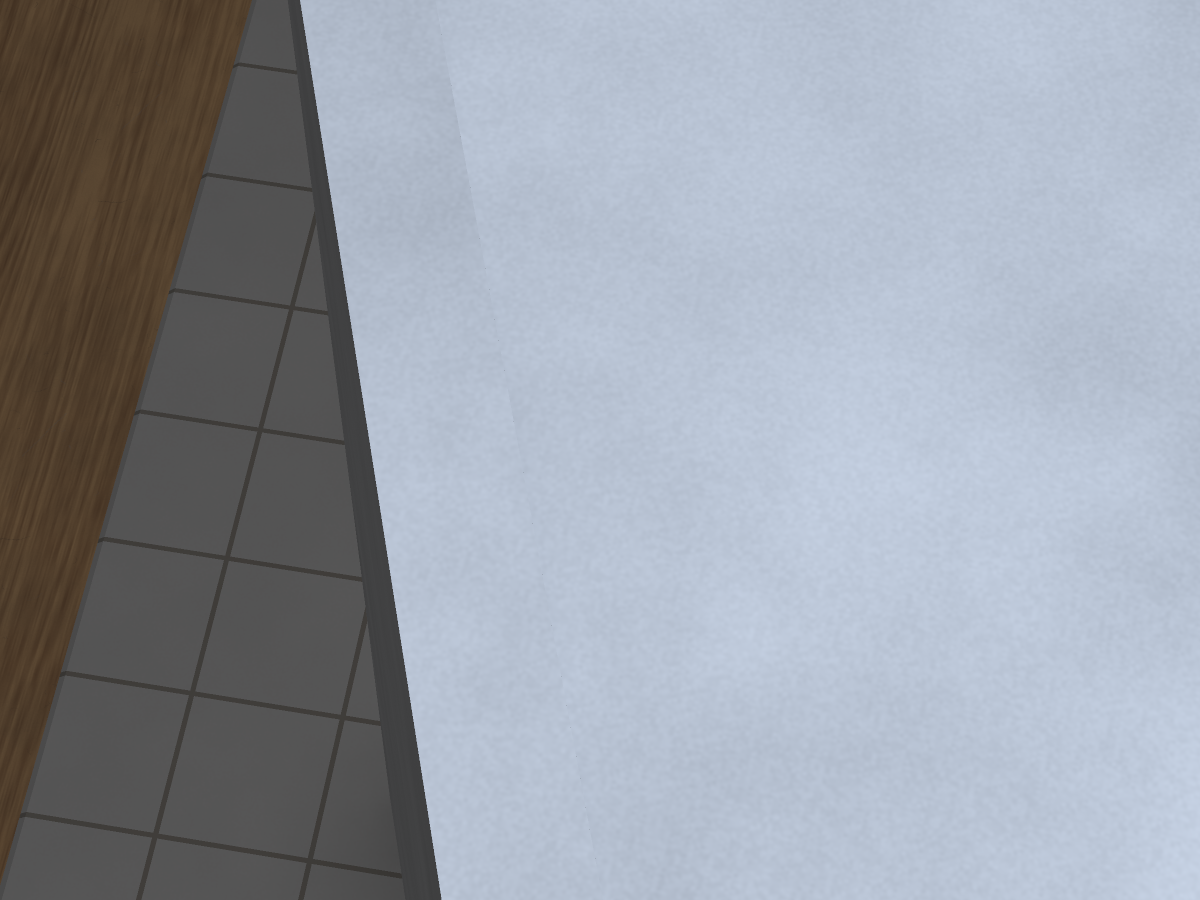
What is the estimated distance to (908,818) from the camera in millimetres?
300

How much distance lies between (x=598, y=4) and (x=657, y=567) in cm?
7.8

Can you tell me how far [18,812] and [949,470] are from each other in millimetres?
1337

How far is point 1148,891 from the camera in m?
0.30

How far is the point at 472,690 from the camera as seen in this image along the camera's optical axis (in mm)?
306

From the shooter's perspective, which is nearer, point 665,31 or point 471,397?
point 471,397

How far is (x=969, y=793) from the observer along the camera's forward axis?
0.30 m

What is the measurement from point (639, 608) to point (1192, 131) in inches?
3.68

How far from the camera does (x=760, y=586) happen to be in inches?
12.32

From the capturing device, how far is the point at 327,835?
76.1 cm

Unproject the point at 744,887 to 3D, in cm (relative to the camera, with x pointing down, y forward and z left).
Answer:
(4.6, 29.6, -1.5)

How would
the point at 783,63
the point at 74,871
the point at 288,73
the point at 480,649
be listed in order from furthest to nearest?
1. the point at 288,73
2. the point at 74,871
3. the point at 783,63
4. the point at 480,649

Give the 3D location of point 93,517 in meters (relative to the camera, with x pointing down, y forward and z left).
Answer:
(0.040, 1.681, 0.300)

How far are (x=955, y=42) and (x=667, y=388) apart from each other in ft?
0.20

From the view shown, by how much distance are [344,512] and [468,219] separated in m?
0.48

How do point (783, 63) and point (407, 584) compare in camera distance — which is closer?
point (407, 584)

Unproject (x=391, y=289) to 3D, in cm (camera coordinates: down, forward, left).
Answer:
(-1.9, 33.0, 2.4)

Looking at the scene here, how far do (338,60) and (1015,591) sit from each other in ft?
0.35

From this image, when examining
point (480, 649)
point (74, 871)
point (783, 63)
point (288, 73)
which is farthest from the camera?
point (288, 73)

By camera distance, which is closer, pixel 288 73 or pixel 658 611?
pixel 658 611

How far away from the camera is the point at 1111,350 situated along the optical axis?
32.8 centimetres

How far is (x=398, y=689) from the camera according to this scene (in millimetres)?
371

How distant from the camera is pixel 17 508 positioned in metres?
1.68
